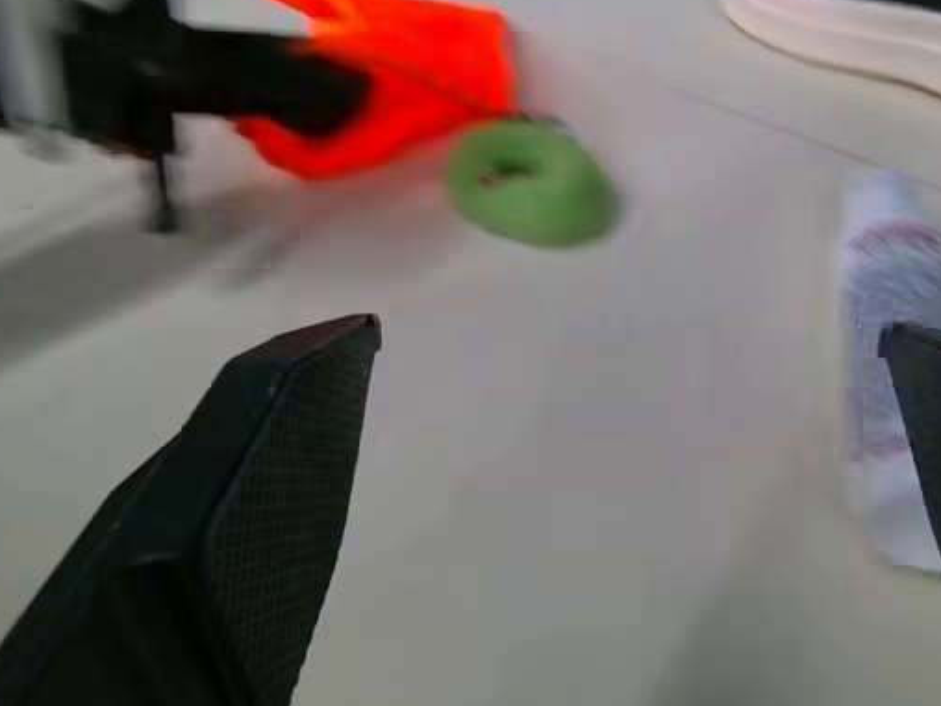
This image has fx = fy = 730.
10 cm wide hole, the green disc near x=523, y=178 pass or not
yes
